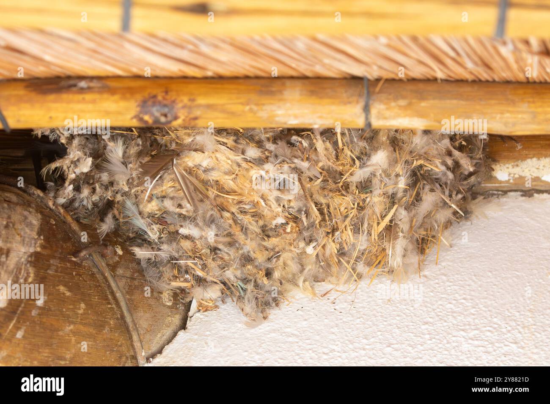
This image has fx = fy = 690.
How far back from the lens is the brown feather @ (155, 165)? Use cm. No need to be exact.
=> 48 cm.
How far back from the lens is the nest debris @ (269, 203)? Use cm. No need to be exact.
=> 48 cm.
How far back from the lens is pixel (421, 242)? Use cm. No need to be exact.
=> 50 cm.
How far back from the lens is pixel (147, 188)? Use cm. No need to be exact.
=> 48 cm.
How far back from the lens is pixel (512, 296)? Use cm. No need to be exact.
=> 47 cm.
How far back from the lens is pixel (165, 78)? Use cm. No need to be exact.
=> 37 cm.
